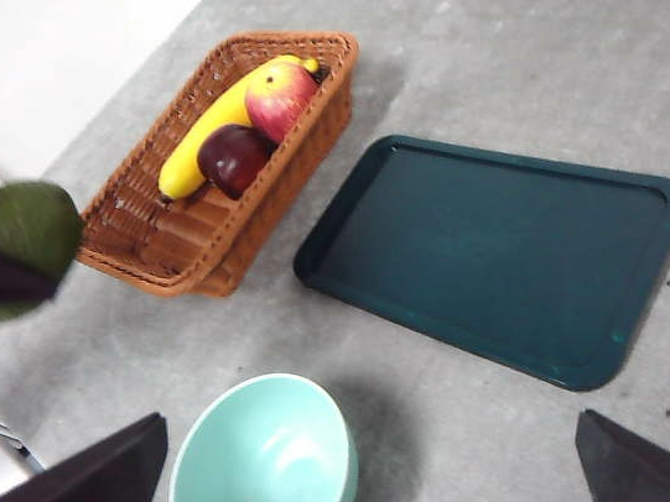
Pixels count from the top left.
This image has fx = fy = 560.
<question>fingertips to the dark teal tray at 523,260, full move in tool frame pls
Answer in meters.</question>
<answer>right: 0.107 m, then down: 0.048 m, then forward: 0.273 m</answer>
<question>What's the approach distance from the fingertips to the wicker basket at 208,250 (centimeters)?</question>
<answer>31.6 cm</answer>
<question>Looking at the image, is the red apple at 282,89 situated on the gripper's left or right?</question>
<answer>left</answer>
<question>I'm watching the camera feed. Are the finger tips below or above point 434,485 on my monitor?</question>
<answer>above</answer>
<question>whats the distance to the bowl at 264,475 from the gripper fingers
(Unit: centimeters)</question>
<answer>28.9 cm</answer>
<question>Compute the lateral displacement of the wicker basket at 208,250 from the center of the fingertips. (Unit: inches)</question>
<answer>left: 5.0 in</answer>
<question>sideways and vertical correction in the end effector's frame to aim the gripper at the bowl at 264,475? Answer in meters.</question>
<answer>left: 0.074 m, then down: 0.183 m</answer>
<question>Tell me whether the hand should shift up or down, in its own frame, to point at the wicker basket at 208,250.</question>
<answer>down</answer>
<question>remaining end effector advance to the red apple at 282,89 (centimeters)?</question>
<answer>42.2 cm</answer>
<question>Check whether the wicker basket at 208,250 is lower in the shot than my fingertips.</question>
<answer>no</answer>
